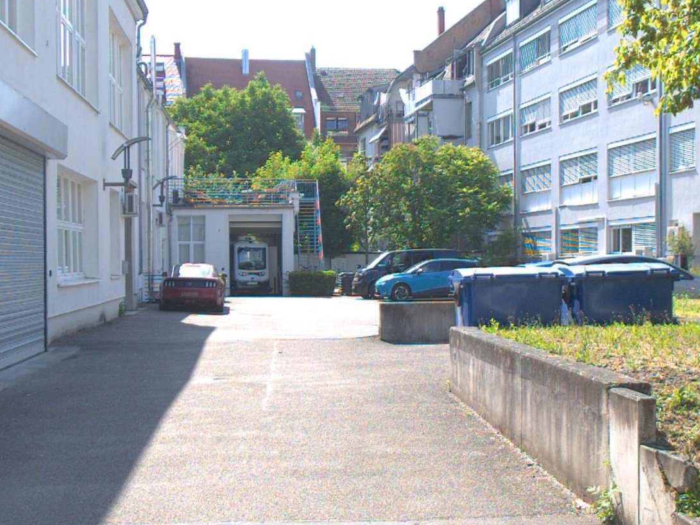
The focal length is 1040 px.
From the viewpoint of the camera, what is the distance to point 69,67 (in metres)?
21.8

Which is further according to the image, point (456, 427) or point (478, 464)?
point (456, 427)

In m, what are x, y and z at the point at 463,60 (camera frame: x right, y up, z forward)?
(7.05, 11.97, 64.86)

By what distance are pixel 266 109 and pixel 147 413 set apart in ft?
230

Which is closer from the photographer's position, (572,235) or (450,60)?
(572,235)

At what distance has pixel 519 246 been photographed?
5445 centimetres

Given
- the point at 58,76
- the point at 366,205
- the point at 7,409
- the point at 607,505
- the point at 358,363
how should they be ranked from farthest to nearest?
the point at 366,205, the point at 58,76, the point at 358,363, the point at 7,409, the point at 607,505

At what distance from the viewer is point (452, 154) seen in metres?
55.3

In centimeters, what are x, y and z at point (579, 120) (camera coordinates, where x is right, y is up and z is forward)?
(1028, 606, 4674)

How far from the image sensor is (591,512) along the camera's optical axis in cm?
652

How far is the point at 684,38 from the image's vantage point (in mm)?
9039

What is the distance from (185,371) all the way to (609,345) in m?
7.85

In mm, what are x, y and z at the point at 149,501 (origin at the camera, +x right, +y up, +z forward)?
(-1346, -1528, 6896)

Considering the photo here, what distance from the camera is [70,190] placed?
21.9 m

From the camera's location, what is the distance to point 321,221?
58.6 meters

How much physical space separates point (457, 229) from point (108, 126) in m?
29.1

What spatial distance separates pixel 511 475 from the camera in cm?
753

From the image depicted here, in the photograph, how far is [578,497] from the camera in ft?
22.5

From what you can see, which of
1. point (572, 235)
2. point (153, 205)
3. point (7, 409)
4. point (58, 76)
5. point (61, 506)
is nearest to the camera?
point (61, 506)

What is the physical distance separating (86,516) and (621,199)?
127ft

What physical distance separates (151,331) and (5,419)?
11.9m

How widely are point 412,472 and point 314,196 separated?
169ft

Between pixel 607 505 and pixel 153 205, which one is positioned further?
pixel 153 205
